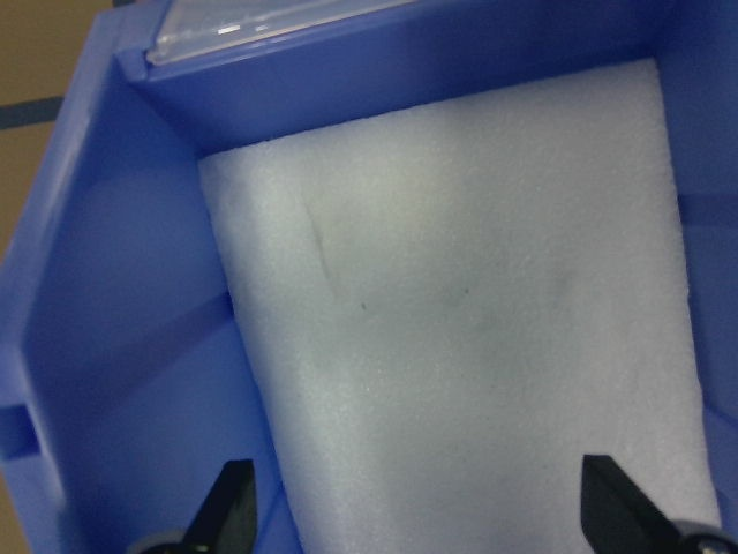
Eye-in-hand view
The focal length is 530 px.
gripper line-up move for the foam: Right 2.0 cm; up 5.1 cm
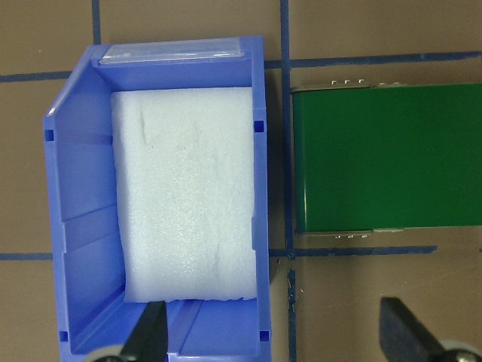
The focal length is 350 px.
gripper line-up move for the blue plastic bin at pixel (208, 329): Left 5.1 cm; down 12.1 cm
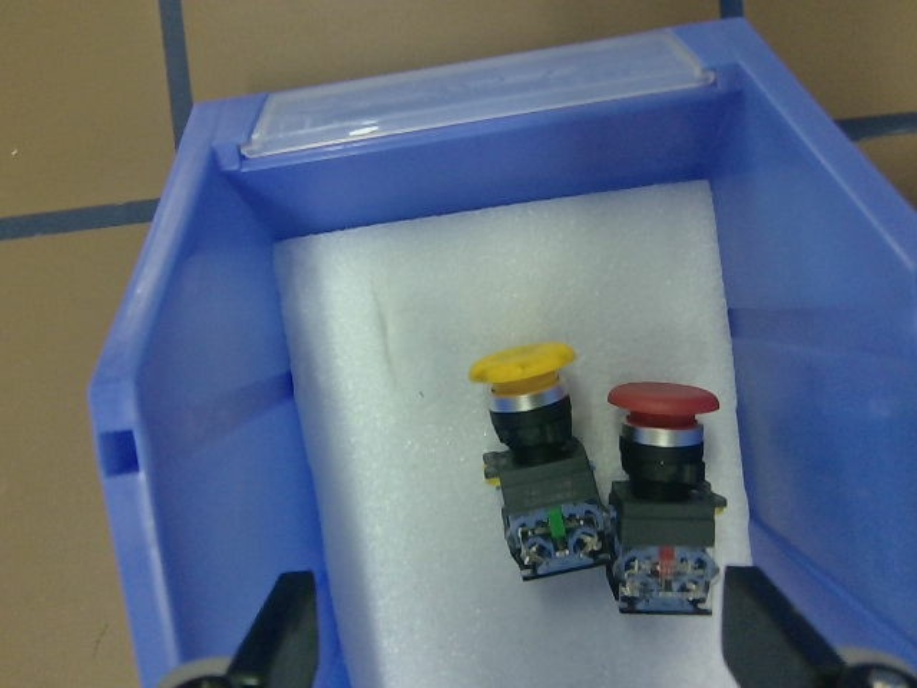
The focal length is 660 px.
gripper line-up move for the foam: Left 4.1 cm; up 6.1 cm
